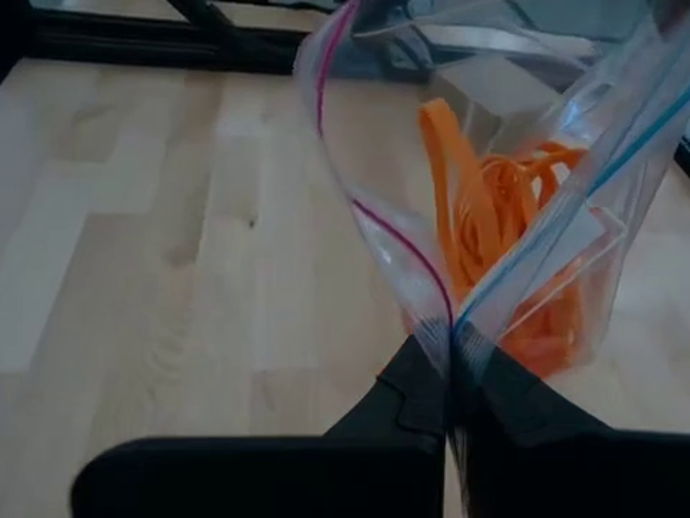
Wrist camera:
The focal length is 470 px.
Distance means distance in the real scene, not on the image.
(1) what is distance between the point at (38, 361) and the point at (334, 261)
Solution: 19.9cm
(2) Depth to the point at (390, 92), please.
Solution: 54.4cm
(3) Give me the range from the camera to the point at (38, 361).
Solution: 30.1cm
